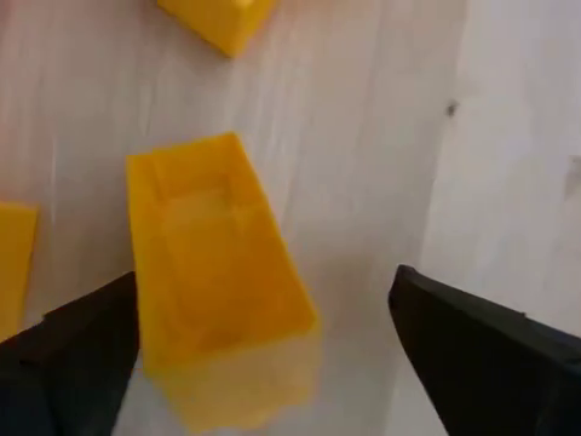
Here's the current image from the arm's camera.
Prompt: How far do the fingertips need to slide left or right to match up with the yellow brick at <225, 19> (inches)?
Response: left by 0.5 in

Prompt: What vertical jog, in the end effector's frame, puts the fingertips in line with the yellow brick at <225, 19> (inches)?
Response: up by 2.7 in

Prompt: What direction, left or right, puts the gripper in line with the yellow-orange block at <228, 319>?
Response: left

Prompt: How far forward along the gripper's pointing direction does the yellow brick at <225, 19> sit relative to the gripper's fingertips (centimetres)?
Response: 2.0 cm

